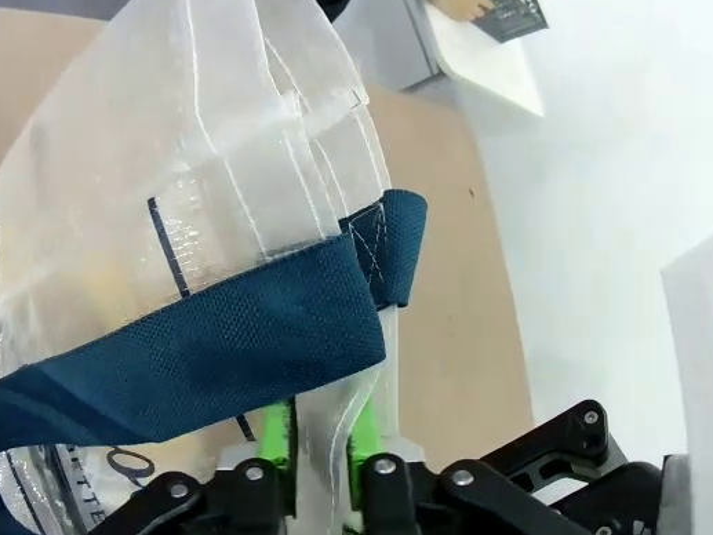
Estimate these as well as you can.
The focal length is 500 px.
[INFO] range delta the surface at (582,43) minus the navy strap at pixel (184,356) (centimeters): 91
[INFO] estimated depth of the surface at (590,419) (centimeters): 16
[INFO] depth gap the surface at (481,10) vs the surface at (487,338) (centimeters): 18
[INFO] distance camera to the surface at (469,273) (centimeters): 67
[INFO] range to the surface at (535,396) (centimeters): 112
